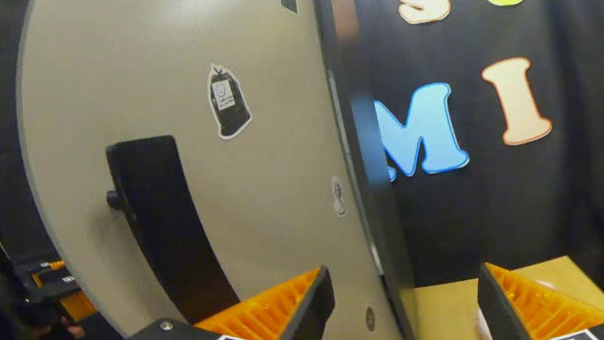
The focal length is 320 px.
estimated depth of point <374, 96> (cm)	91
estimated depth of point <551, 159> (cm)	72
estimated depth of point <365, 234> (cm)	41
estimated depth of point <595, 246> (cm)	67
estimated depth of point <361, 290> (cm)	36
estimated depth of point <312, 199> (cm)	31
